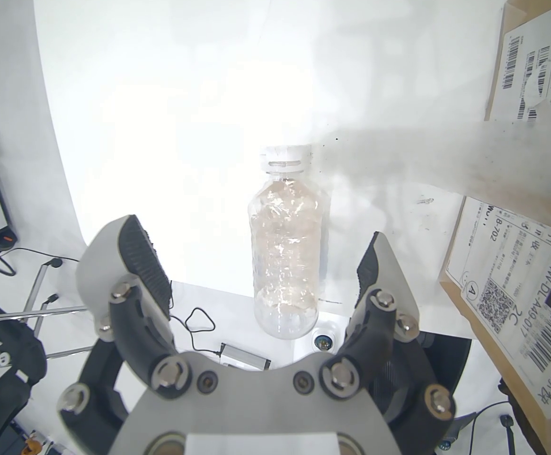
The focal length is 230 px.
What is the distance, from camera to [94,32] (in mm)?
199

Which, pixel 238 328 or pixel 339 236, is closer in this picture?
pixel 339 236

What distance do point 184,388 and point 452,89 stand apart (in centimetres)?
24.6

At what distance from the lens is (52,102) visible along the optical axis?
239 mm

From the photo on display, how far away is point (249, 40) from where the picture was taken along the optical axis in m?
0.18

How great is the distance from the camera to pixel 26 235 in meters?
1.30

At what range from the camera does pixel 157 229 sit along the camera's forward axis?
28.1 centimetres

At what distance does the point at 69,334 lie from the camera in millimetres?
1577

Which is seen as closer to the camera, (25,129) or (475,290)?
(475,290)

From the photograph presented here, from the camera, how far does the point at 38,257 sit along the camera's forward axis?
135.2 cm

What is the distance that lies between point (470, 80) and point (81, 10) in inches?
14.49

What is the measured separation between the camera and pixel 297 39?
0.581 feet

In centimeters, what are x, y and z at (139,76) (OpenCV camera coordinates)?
(-13.8, -15.4, 21.0)

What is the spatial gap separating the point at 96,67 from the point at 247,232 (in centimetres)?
24.3

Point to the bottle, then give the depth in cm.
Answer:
(285, 249), 20.4 cm

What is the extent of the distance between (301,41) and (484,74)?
0.465 feet

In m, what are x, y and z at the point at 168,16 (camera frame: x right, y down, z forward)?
(-0.097, -0.193, 0.184)

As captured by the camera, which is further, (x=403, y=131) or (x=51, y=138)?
(x=51, y=138)
